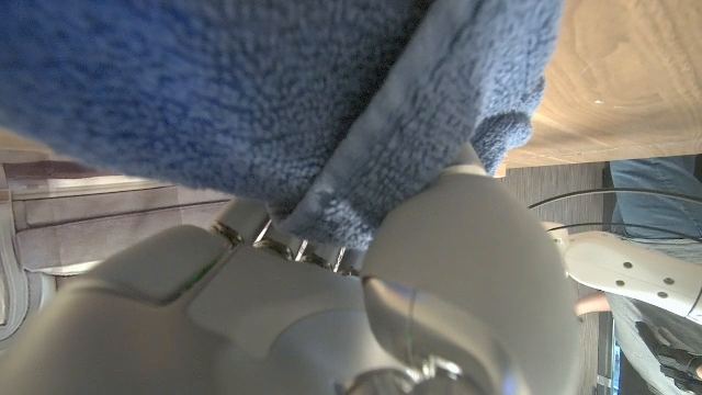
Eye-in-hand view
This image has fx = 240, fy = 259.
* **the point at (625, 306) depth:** 48in
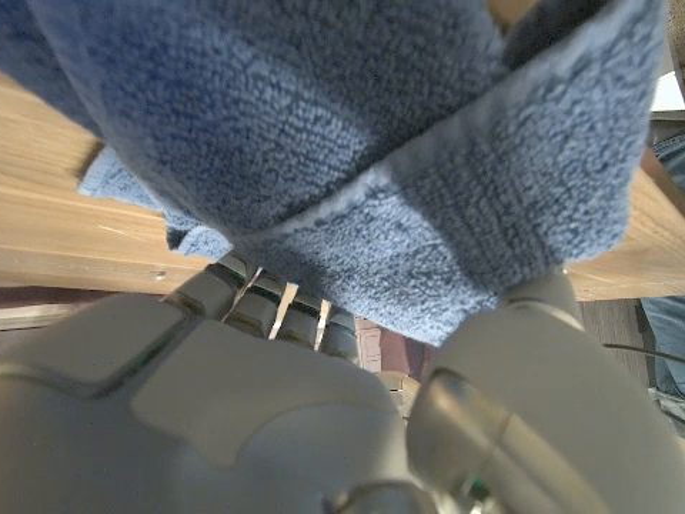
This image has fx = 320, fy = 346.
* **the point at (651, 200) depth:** 8in
